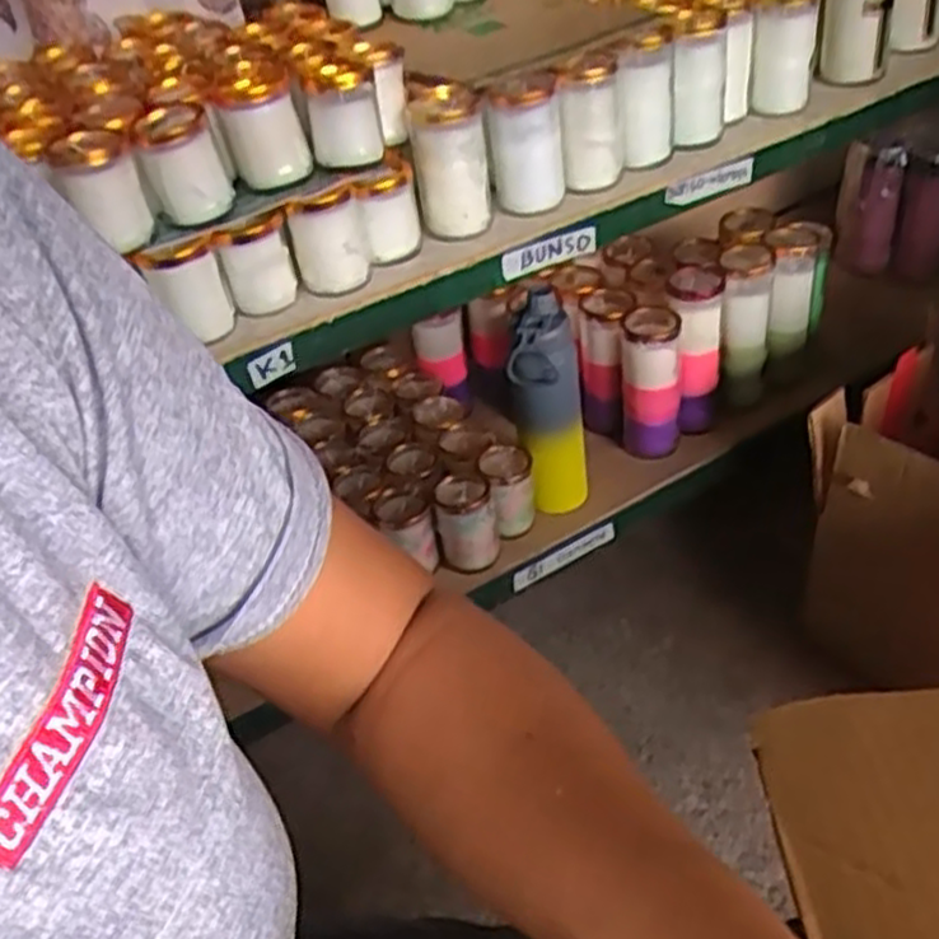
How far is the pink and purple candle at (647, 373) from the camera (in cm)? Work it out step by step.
Edge pixels: (650, 306), (650, 458)
Physical size: about 19.7 cm
Size in pixels = 458 - 306 = 152 px
Focal length: about 920 px
Depth = focal length * physical size / size in pixels = 920 * 19.7 / 152 = 119.2 cm
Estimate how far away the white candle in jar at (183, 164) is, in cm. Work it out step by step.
Edge pixels: (161, 105), (204, 224)
Physical size: about 10.0 cm
Size in pixels = sqrt((204 - 161)^2 + (224 - 105)^2) = 127 px
Depth = focal length * physical size / size in pixels = 920 * 10.0 / 127 = 72.4 cm
